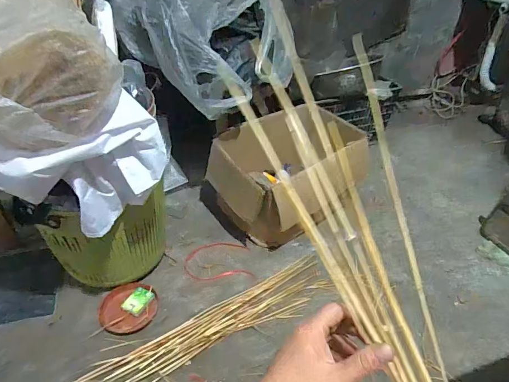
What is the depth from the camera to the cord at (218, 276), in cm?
110.8
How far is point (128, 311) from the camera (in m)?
0.932
